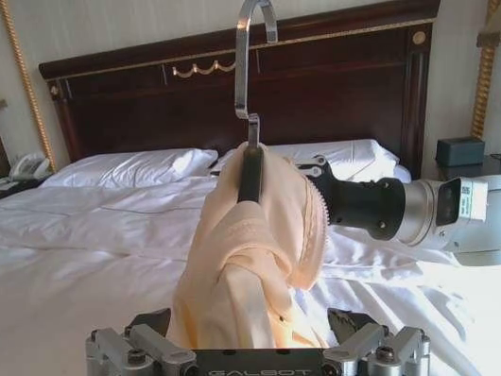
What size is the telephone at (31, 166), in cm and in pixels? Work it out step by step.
Real size ≈ 19.1 cm
Edges: (13, 166), (48, 166)
Size in pixels = 48 - 13 = 35 px
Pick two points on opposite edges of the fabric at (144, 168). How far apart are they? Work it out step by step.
Real size ≈ 79.3 cm
Edges: (52, 176), (211, 163)
Size in pixels = √((211 - 52)² + (176 - 163)²) = 160 px
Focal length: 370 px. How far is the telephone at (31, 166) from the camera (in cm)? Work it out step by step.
Distance from the camera = focal length · real size / size in pixels = 370 · 19.1 / 35 = 201.9 cm
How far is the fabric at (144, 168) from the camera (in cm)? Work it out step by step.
Distance from the camera = focal length · real size / size in pixels = 370 · 79.3 / 160 = 183.4 cm
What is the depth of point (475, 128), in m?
1.525
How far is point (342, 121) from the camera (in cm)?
166.3
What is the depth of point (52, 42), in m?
2.030
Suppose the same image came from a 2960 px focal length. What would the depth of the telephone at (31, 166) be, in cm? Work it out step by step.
Distance from the camera = focal length · real size / size in pixels = 2960 · 19.1 / 35 = 1615.3 cm
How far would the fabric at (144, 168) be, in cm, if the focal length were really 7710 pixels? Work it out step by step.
Distance from the camera = focal length · real size / size in pixels = 7710 · 79.3 / 160 = 3821.3 cm
